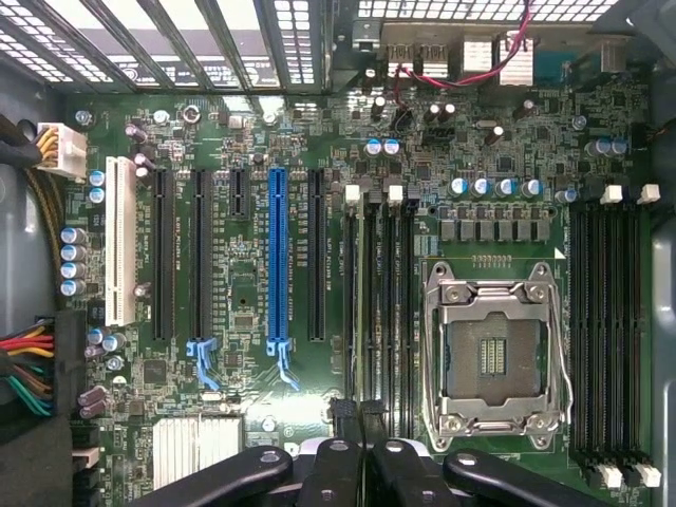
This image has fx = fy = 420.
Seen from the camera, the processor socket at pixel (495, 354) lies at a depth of 22.6 cm.
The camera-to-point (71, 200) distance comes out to 22.2 cm.
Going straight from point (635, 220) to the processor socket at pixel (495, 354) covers 10.7 cm.
